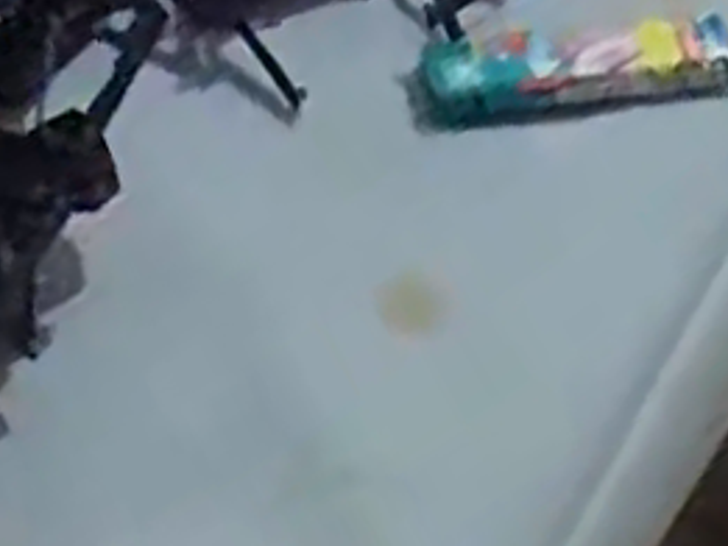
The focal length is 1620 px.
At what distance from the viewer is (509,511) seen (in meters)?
0.352

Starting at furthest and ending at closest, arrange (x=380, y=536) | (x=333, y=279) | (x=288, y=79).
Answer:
(x=288, y=79)
(x=333, y=279)
(x=380, y=536)

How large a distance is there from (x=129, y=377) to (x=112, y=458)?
2.0 centimetres

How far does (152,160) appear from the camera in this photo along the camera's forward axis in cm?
40.4

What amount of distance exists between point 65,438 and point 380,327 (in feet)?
0.242

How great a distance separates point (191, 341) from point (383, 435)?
5.1 centimetres

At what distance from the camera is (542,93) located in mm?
404

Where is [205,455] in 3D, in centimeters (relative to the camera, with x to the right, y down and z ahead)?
(-3.4, 4.0, 35.9)

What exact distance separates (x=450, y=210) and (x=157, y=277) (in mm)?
71

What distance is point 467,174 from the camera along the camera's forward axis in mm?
395

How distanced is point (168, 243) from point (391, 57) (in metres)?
0.080

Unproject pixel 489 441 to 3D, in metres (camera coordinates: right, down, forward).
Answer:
(0.028, 0.037, 0.358)

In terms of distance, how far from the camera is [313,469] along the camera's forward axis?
0.356 metres

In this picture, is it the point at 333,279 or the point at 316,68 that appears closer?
the point at 333,279

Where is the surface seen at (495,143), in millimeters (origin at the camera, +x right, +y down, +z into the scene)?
(32, -32, 400)

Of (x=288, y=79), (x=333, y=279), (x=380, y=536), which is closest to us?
(x=380, y=536)

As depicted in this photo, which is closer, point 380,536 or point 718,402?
point 380,536

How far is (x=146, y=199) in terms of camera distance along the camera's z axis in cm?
39.7

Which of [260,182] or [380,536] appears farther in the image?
[260,182]

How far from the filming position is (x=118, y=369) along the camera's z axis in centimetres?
37.1

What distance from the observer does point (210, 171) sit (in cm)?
40.1

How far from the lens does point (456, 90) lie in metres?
0.405

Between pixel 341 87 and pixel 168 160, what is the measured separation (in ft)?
0.159
